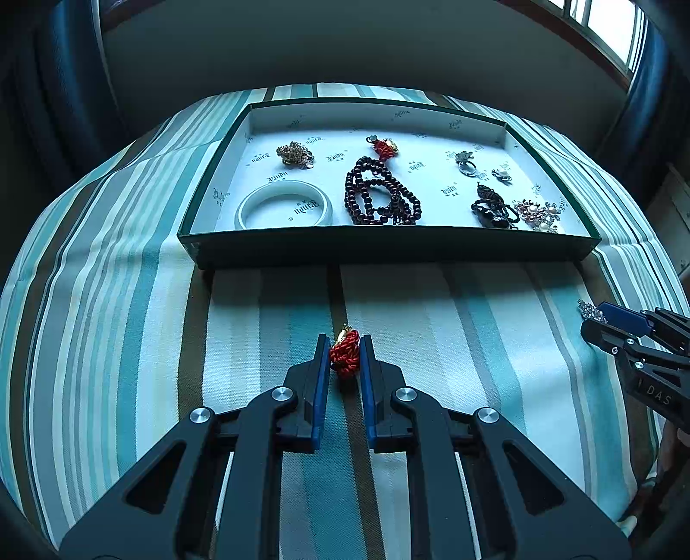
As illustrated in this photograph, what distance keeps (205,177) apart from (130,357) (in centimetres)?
13.3

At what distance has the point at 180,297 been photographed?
5.76 inches

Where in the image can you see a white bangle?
(283, 207)

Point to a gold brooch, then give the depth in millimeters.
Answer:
[296,154], 214 millimeters

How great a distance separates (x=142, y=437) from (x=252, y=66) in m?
0.794

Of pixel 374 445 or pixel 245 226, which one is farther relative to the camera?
pixel 245 226

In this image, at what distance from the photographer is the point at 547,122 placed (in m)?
0.663

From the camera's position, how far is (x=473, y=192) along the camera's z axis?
214mm

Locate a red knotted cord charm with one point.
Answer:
[345, 356]

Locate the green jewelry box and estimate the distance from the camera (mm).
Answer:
(388,248), 151 mm

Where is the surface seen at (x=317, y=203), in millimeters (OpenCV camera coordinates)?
(-20, -56, 191)

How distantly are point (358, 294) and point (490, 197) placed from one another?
15.1cm

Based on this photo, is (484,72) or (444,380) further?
(484,72)

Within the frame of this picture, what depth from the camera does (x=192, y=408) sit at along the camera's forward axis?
0.364 feet

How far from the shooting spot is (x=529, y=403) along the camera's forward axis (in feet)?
0.381

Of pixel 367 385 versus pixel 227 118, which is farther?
pixel 227 118

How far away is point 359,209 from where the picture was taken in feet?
0.562

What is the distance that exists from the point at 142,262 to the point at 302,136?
0.201 meters

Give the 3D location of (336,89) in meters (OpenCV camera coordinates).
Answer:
(-0.015, -0.328, 0.376)

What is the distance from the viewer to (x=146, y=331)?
13.1 centimetres

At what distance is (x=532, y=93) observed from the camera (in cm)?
57.4
